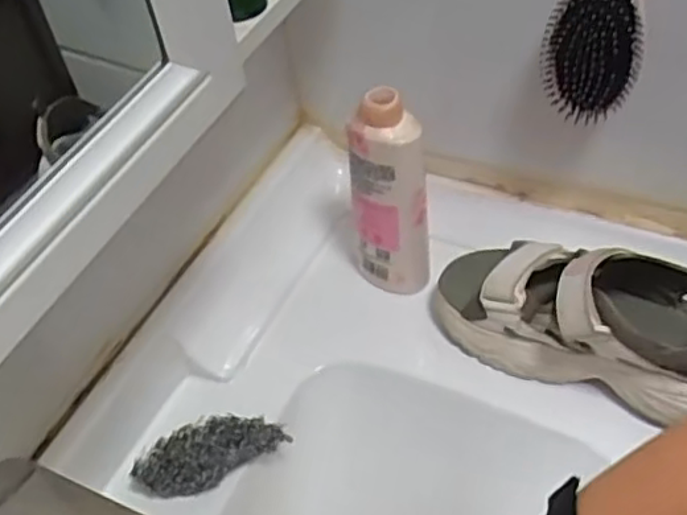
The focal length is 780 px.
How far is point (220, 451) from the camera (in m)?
0.57
